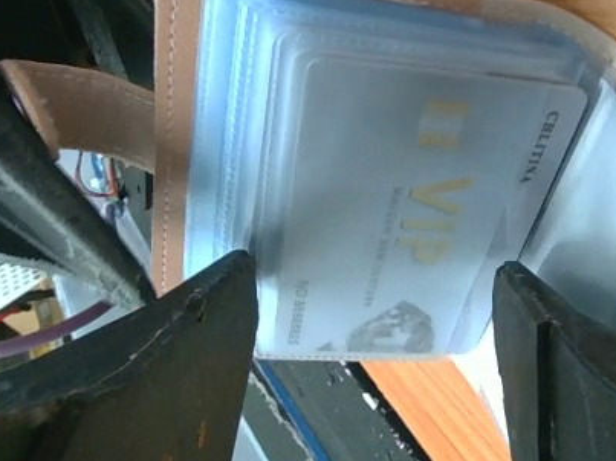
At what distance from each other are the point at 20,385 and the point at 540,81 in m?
0.097

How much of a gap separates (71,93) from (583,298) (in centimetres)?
11.5

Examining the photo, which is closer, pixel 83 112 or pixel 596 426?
pixel 596 426

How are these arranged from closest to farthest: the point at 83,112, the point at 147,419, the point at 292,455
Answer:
the point at 147,419 < the point at 83,112 < the point at 292,455

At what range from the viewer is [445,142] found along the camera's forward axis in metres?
0.127

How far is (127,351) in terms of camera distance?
94mm

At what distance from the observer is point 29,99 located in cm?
13.8

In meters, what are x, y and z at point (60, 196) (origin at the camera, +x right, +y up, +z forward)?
(-0.047, 0.007, 0.134)

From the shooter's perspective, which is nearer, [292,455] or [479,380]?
[479,380]

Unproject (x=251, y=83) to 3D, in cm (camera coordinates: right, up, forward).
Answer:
(-1.0, 2.7, 12.1)

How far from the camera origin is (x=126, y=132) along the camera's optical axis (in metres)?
0.148

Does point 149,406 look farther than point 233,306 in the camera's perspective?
No

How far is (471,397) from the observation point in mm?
186

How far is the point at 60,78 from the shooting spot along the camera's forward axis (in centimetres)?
14.0

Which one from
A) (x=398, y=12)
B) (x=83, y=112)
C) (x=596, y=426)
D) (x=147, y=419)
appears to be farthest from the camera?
(x=83, y=112)

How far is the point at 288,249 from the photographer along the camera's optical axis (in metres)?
0.143

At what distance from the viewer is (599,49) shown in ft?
0.390

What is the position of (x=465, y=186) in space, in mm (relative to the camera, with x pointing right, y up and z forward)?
(33, 9, 134)

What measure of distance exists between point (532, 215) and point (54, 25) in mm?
131

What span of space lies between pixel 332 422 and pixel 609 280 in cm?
17.1

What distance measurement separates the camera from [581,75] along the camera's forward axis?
0.119 metres

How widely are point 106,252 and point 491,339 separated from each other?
0.097 m

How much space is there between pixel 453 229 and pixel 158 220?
0.066 metres
